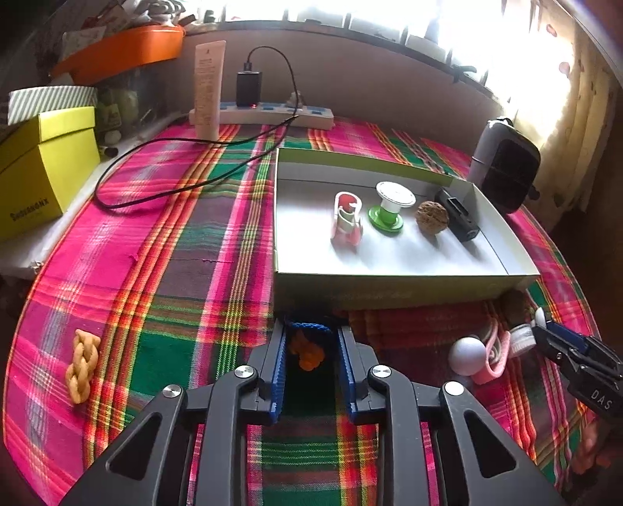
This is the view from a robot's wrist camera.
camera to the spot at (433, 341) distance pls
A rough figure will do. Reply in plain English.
It's roughly 0.14 meters from the lens.

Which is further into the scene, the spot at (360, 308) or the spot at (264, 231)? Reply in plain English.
I'd go with the spot at (264, 231).

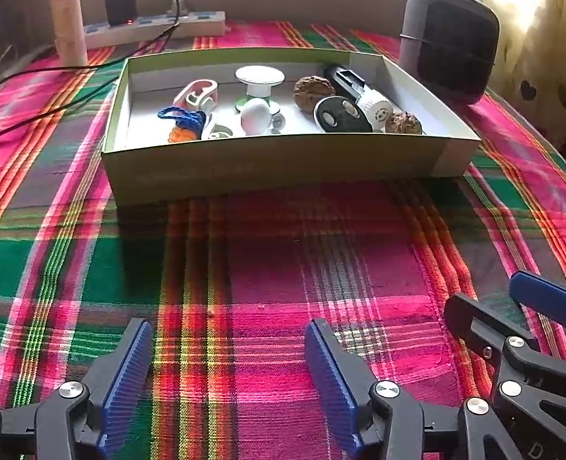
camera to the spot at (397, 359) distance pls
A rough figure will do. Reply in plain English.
It's roughly 0.12 meters from the lens.

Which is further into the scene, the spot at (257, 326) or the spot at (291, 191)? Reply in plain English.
I'd go with the spot at (291, 191).

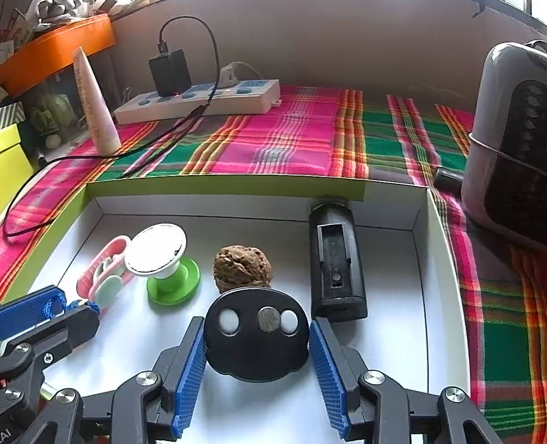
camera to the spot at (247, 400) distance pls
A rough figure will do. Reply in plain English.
It's roughly 0.10 meters from the lens.

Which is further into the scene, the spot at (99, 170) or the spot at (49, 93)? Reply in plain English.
I'd go with the spot at (49, 93).

